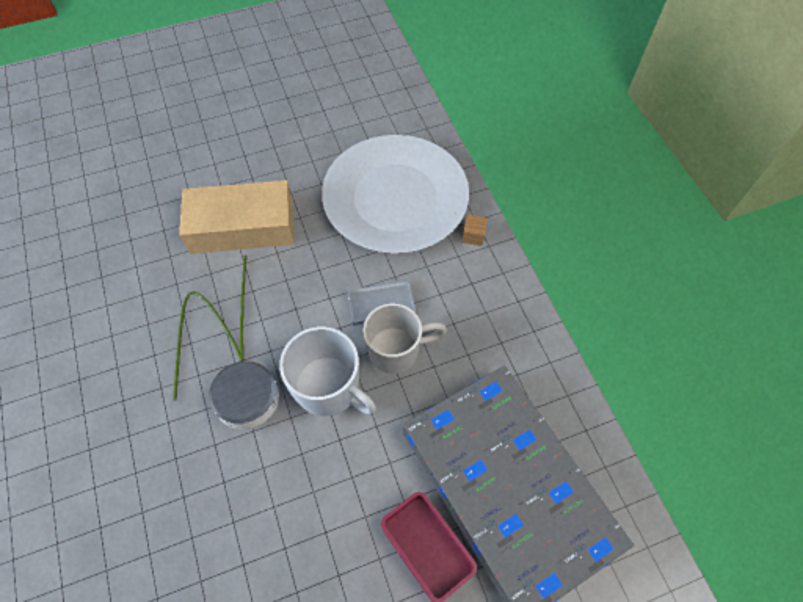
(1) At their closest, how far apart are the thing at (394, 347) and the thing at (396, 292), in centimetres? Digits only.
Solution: 1.4
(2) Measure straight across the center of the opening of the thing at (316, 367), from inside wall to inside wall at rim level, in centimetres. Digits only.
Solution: 8.9
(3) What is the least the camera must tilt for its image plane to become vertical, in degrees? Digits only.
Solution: 62
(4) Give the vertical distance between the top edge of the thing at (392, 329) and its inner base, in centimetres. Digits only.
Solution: 6.3
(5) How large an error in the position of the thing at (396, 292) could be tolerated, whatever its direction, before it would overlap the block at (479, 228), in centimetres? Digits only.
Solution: 10.8
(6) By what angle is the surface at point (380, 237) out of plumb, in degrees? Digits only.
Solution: 71
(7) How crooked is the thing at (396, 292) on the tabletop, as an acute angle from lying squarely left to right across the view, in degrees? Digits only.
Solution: 11
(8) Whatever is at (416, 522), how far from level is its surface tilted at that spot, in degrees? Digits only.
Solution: 0
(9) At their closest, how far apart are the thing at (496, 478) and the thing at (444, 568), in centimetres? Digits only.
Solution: 0.9
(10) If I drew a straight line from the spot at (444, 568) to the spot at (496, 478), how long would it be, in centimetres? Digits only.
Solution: 12.0
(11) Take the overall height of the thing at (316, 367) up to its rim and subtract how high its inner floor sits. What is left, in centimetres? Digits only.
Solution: 8.0
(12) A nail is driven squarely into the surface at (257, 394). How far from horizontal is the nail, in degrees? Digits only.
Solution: 90
